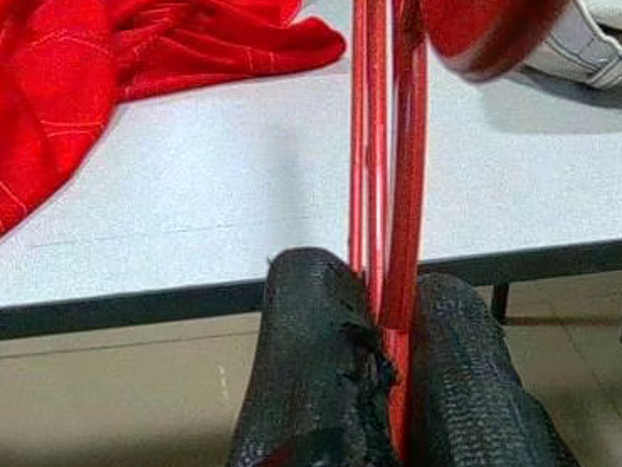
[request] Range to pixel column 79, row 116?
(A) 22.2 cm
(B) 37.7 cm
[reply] B
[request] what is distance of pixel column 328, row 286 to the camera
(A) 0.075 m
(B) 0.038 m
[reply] A
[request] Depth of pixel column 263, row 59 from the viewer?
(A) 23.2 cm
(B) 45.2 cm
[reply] B
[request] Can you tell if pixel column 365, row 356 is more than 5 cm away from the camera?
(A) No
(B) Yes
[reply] B
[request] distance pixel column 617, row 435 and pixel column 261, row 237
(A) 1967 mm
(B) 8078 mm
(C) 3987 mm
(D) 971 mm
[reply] D
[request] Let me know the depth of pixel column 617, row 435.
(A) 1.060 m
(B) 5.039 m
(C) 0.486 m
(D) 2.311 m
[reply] A
